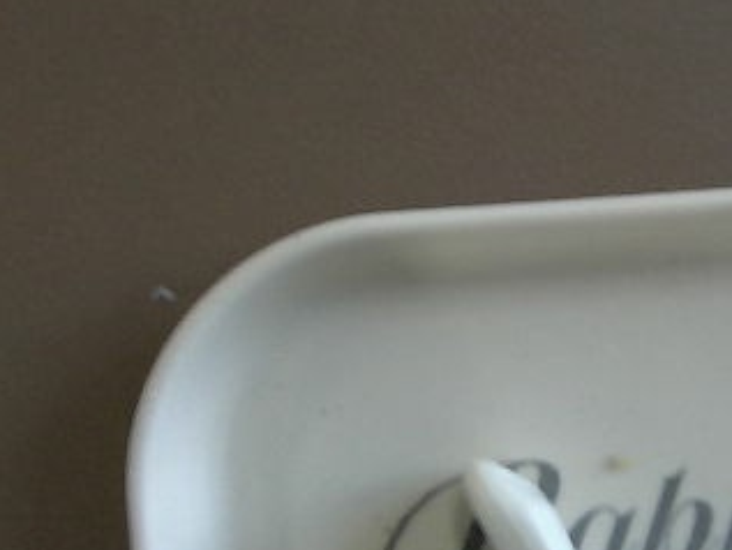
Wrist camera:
Checking: how far is the spot at pixel x=479, y=444 from my camera right now? Use mm.
Answer: 149 millimetres
Estimate depth: the spot at pixel x=580, y=19. Use mm.
Answer: 147 millimetres
For the log: distance between the spot at pixel x=516, y=322 and the spot at pixel x=287, y=361? Use mm.
Answer: 32 millimetres
I'd like the distance from the camera to the spot at pixel x=287, y=361. Use mm.
Answer: 149 millimetres
Give me the direct distance from the spot at pixel x=153, y=544 to the spot at pixel x=511, y=541. Use mm.
Answer: 47 millimetres
How far does the spot at pixel x=516, y=322 lie from the point of view of this shot? Use mm.
Answer: 147 millimetres
What's the distance to the spot at pixel x=213, y=116 from the camera position? Use mm.
Answer: 154 millimetres
